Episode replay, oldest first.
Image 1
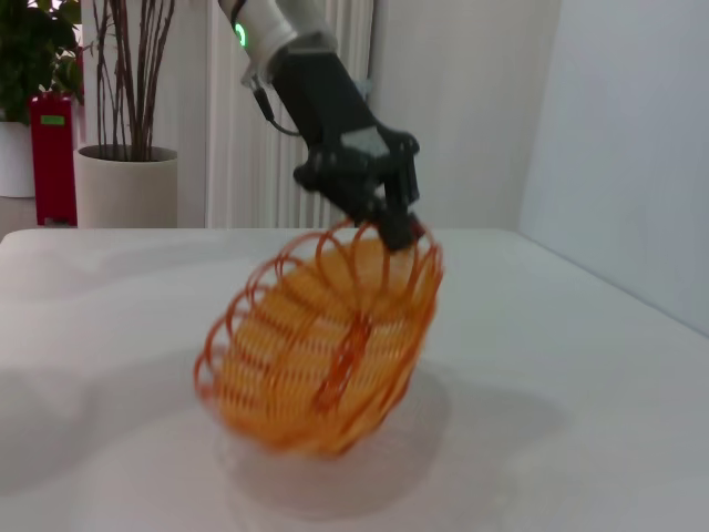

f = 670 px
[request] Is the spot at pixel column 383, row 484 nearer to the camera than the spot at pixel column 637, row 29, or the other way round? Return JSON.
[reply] {"answer": "spot at pixel column 383, row 484"}
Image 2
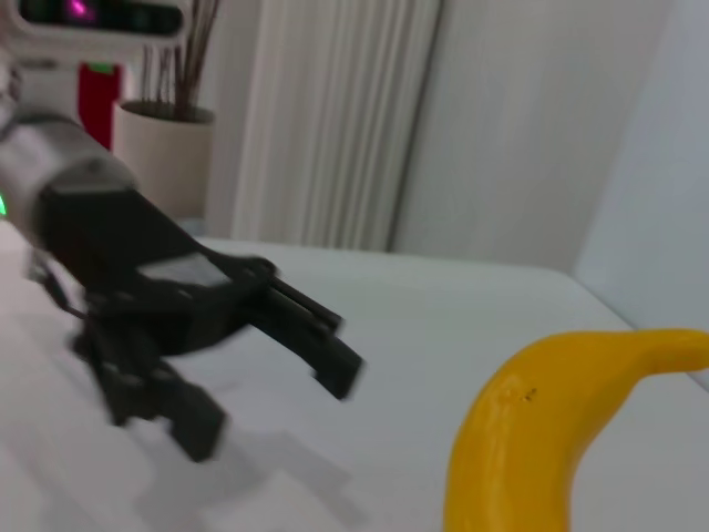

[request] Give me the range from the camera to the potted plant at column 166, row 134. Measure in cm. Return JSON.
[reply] {"answer_cm": 209.1}
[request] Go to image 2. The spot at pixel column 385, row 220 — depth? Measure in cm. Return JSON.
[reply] {"answer_cm": 194.7}
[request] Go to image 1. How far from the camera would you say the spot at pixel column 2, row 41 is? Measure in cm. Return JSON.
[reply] {"answer_cm": 278.4}
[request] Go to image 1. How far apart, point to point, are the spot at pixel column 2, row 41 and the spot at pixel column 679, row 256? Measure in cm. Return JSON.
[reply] {"answer_cm": 294.2}
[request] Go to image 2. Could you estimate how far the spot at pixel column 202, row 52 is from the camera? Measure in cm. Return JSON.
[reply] {"answer_cm": 232.5}
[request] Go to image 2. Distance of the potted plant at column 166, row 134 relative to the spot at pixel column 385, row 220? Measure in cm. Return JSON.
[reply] {"answer_cm": 74.3}
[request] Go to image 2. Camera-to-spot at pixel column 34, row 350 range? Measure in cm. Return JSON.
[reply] {"answer_cm": 43.0}
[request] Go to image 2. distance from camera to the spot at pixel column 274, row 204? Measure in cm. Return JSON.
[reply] {"answer_cm": 184.2}
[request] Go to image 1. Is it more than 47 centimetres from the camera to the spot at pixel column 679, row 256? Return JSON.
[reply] {"answer": true}
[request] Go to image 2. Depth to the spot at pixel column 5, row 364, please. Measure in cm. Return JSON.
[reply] {"answer_cm": 41.2}
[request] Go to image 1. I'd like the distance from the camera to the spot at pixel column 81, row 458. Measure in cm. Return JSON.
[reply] {"answer_cm": 36.1}
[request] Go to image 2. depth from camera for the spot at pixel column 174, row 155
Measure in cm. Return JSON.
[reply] {"answer_cm": 211.3}
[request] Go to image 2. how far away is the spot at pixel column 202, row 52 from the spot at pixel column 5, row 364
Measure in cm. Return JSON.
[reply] {"answer_cm": 210.0}
